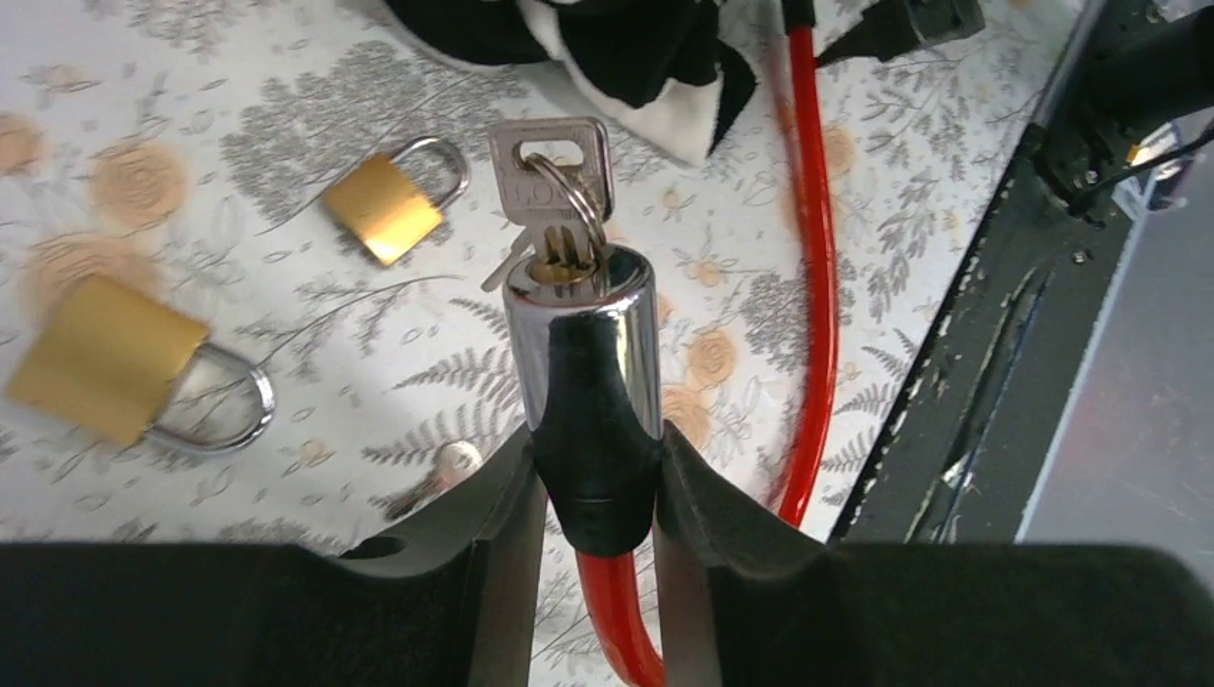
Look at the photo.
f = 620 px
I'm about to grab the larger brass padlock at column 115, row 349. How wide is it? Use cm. roughly 4.8 cm
